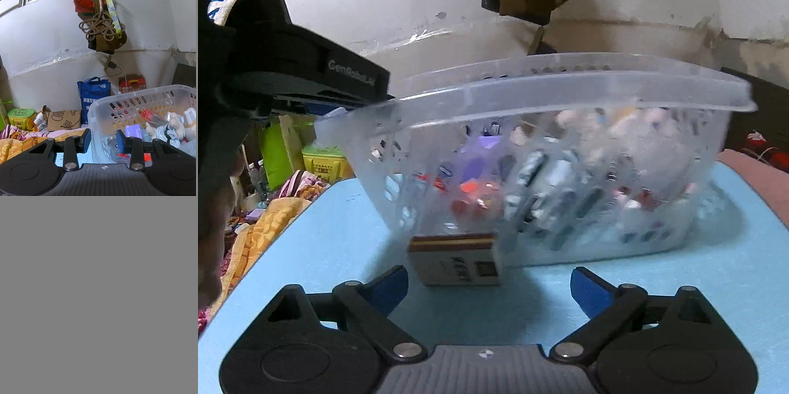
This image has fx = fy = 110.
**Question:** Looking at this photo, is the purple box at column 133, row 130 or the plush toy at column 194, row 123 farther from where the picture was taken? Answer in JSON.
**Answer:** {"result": "purple box"}

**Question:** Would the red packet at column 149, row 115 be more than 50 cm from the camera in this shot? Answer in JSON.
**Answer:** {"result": false}

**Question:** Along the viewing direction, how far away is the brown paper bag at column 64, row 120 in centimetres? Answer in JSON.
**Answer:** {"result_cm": 92.8}

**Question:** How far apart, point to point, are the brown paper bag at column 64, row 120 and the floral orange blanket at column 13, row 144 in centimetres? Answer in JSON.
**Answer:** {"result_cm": 49.2}

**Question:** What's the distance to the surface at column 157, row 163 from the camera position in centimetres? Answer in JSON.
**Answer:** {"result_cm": 5.4}

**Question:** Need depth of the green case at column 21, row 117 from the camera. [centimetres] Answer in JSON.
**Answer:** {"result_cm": 78.0}

